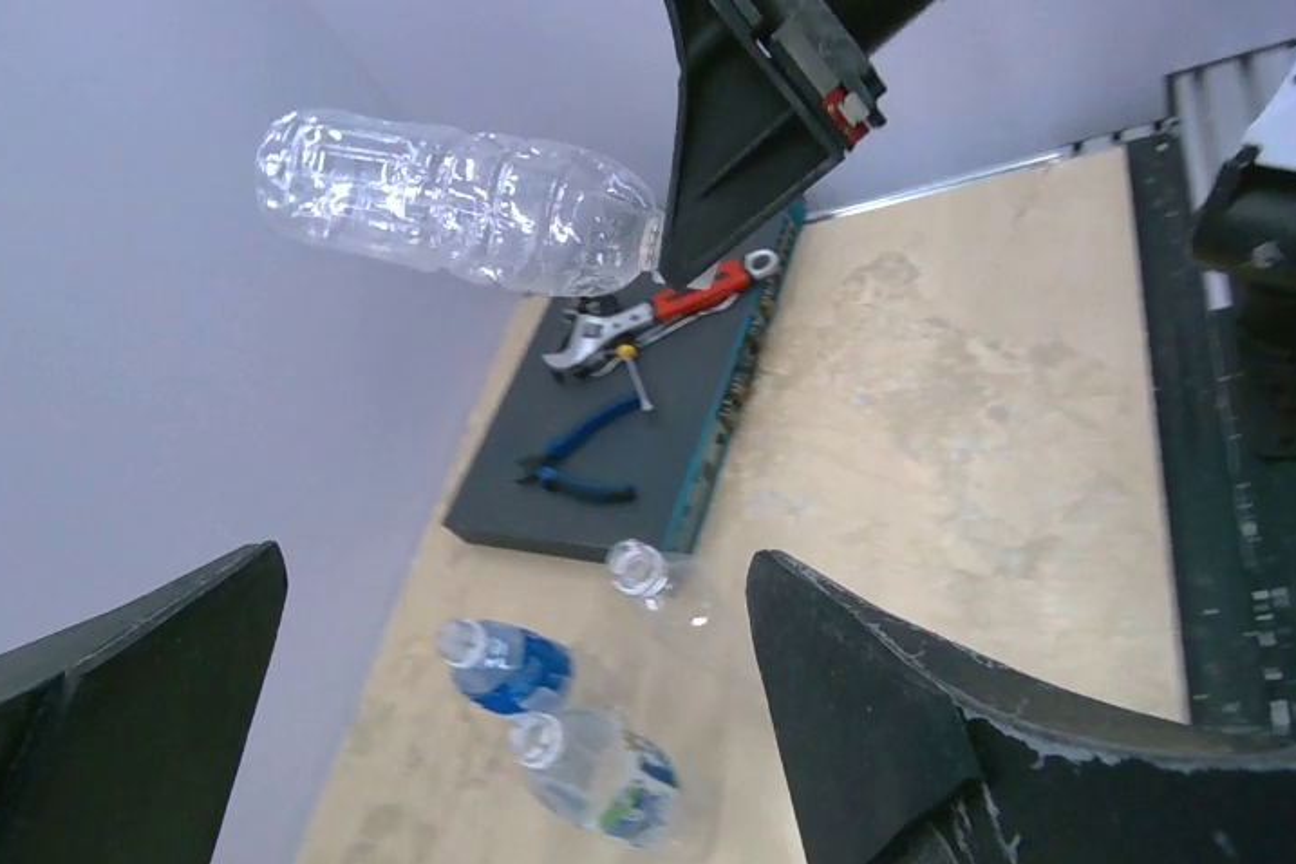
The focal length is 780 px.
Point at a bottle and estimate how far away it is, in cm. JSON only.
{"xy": [517, 212], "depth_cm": 31.7}
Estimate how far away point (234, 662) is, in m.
0.126
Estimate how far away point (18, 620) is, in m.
0.611
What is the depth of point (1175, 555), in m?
0.486
